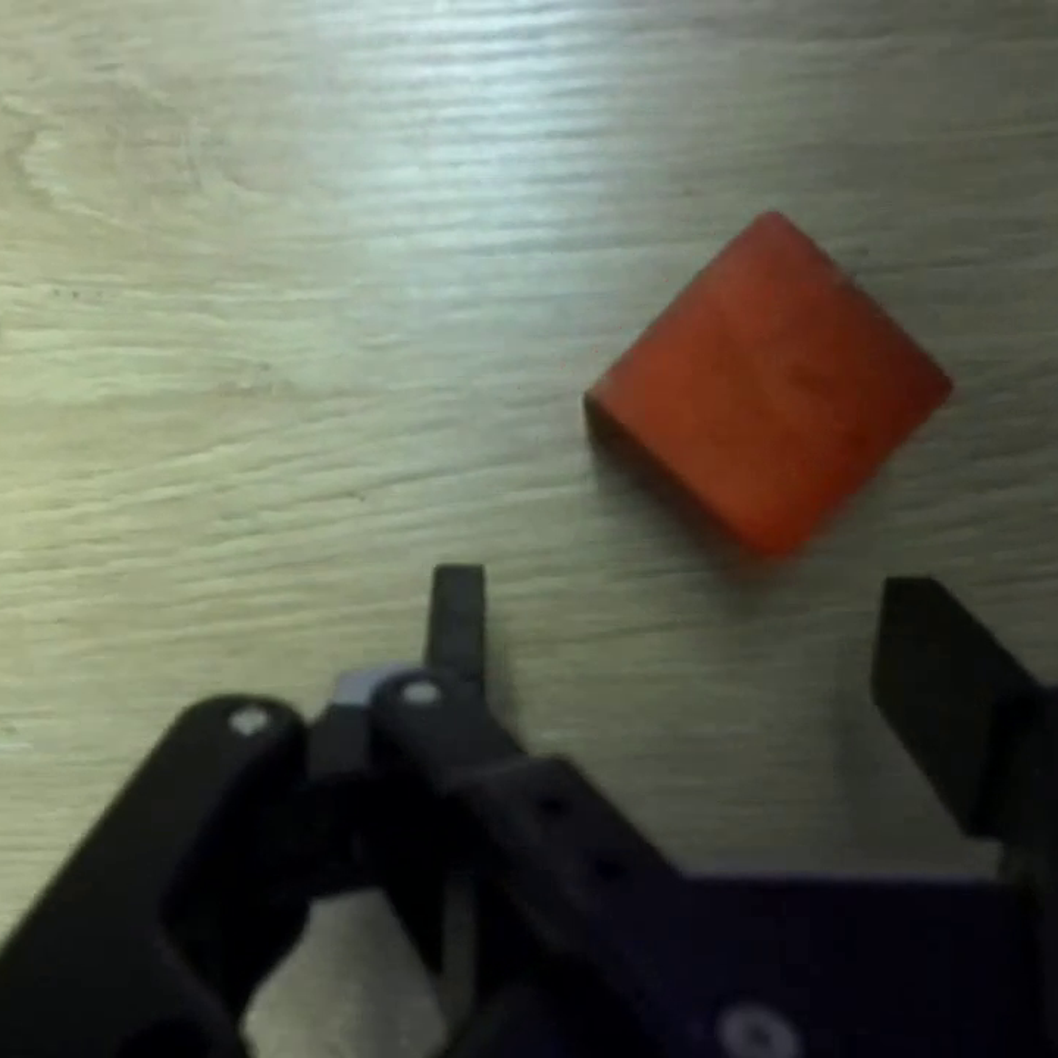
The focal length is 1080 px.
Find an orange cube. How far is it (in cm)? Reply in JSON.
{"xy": [773, 384], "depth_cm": 16.1}
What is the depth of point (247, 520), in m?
0.208
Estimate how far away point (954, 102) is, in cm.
19.3
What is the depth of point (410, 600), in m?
0.207
